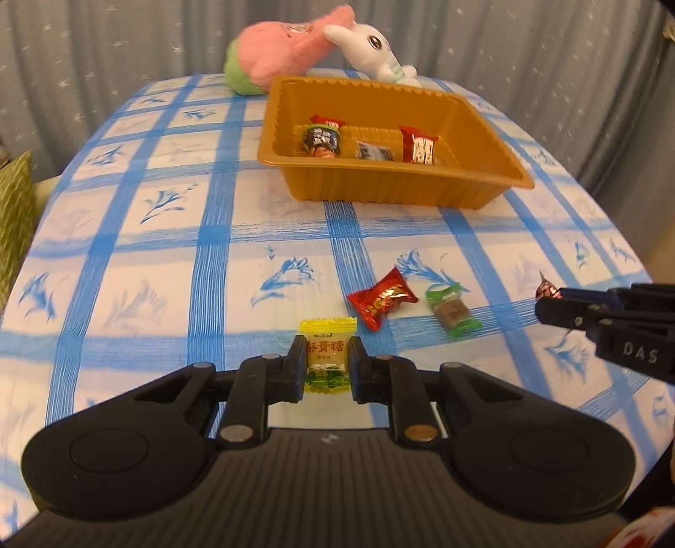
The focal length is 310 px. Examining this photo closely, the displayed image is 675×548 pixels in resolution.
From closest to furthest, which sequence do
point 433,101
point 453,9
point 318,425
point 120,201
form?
point 318,425 < point 120,201 < point 433,101 < point 453,9

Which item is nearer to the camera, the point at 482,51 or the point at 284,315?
the point at 284,315

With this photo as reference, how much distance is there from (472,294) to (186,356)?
230mm

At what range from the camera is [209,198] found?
29.6cm

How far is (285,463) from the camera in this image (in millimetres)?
51

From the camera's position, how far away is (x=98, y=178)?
0.307 metres

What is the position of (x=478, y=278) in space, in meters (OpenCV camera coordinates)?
(0.135, 0.011, 0.262)

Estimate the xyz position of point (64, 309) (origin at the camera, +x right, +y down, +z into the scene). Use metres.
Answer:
(-0.224, 0.036, 0.195)

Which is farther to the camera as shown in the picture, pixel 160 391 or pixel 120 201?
pixel 120 201

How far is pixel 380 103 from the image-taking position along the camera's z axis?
15.19 inches

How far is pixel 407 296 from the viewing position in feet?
0.732

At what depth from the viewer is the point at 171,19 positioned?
481mm

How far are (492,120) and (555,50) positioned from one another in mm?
635

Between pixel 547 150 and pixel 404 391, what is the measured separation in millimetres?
1316

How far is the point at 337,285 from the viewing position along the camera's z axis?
9.62 inches

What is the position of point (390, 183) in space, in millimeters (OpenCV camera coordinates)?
(56, -77, 280)

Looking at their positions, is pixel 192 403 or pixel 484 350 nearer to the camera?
pixel 192 403

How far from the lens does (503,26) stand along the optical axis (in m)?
0.590

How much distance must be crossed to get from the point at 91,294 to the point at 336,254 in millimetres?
216

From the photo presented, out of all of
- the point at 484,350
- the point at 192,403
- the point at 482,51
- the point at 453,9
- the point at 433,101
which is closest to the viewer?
the point at 192,403

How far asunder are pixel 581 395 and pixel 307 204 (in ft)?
1.032

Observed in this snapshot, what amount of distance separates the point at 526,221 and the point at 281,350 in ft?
1.048

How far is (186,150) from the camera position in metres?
0.351
